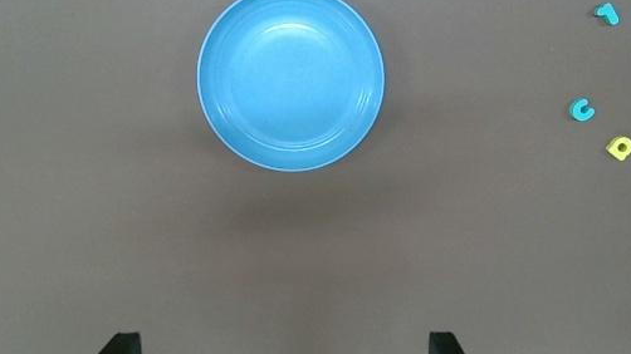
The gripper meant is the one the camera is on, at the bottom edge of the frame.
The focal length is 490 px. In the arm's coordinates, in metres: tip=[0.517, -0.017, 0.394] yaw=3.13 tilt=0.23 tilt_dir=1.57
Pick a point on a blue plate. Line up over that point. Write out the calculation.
Blue plate: pixel (292, 78)
Where the gripper would land: (305, 101)
Error right in the picture ≈ -0.013 m
Error up in the picture ≈ 0.027 m
Picture right, in the arm's axes = (cos(yaw), sin(yaw)) = (cos(3.13), sin(3.13)) = (-1.000, 0.012)
Picture up, in the arm's axes = (-sin(yaw), cos(yaw)) = (-0.012, -1.000)
Move = error right · picture right + error up · picture up = -0.013 · (-1.000, 0.012) + 0.027 · (-0.012, -1.000) = (0.013, -0.027) m
New position = tip + move = (0.517, -0.017) + (0.013, -0.027) = (0.530, -0.044) m
Distance to move = √(0.013² + (-0.027)²) = 0.030 m
Lined up to begin with (within 0.02 m)? 0.030 ≥ 0.02, so no
